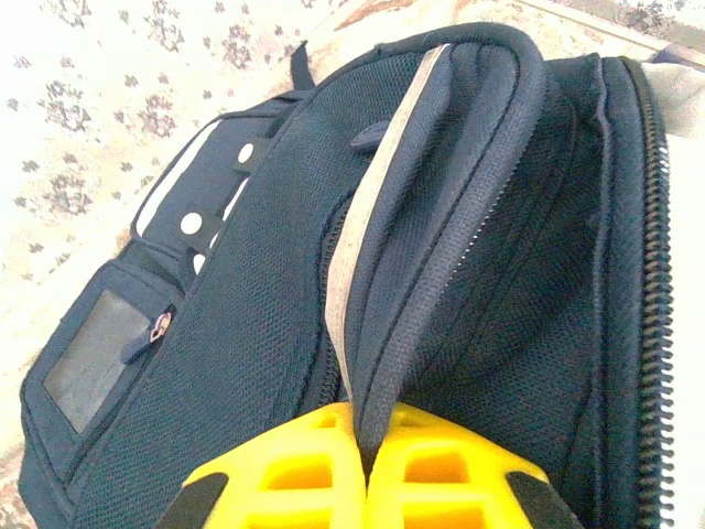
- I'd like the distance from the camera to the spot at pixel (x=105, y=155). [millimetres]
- approx. 418 mm
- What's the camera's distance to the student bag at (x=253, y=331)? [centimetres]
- approx. 13.1 cm
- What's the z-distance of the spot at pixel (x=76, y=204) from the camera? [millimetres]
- approx. 421 mm
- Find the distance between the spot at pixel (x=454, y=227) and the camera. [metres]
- approx. 0.075 m
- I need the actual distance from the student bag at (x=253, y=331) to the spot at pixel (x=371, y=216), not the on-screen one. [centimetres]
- approx. 5.9 cm
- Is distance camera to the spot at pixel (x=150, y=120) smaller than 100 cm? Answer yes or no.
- yes
